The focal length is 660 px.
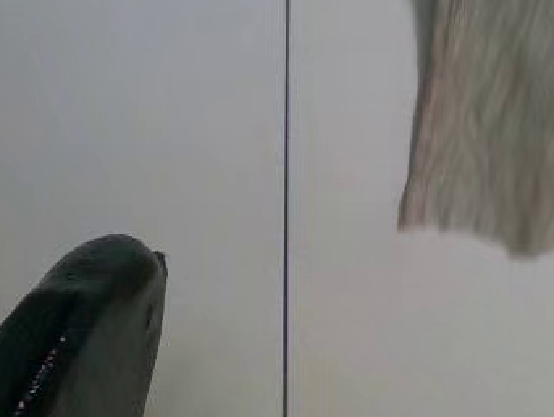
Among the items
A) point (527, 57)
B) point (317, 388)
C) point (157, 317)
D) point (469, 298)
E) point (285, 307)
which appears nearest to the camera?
point (157, 317)

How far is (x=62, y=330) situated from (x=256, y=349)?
0.50 meters

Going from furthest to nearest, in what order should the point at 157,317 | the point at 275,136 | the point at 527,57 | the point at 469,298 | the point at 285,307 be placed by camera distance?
the point at 285,307 → the point at 469,298 → the point at 275,136 → the point at 527,57 → the point at 157,317

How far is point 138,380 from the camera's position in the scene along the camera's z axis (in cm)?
9.1

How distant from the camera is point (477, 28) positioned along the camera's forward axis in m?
0.29

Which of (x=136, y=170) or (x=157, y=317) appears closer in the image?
(x=157, y=317)

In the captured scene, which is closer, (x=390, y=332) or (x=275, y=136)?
(x=275, y=136)

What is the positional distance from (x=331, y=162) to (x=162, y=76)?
111mm

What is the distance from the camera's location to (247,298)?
0.51m

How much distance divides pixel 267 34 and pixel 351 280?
19.7 centimetres

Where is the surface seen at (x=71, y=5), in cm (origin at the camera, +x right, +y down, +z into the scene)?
(-11.2, -11.1, 36.4)

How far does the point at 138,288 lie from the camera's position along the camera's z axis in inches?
3.45

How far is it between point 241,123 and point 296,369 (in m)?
0.26

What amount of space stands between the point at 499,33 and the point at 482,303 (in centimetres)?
21.7

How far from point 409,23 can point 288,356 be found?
0.33 metres

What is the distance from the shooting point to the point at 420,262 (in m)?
0.43

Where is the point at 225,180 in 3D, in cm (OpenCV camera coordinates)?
(-3.4, -1.9, 42.7)

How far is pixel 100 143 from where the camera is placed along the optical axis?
0.43 meters

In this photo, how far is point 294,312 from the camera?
51.0cm

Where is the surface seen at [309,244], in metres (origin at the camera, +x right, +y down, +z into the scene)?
(0.022, 0.025, 0.451)

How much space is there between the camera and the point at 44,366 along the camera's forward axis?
0.219ft

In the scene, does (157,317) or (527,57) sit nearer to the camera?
(157,317)

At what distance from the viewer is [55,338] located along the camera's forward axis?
7.0 centimetres
